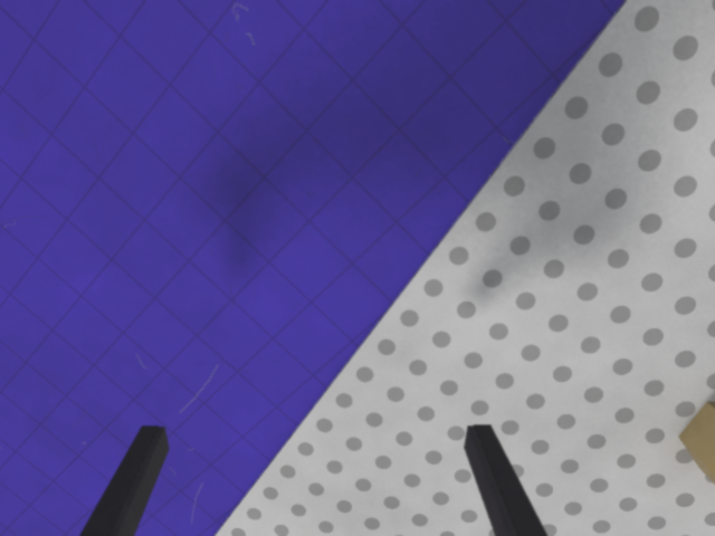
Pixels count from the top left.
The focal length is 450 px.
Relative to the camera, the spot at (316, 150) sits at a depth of 17.1cm.
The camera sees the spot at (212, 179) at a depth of 17.6cm.
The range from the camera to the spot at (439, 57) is 16.0cm.
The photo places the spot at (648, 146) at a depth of 16.3cm.
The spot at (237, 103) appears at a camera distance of 16.8cm.
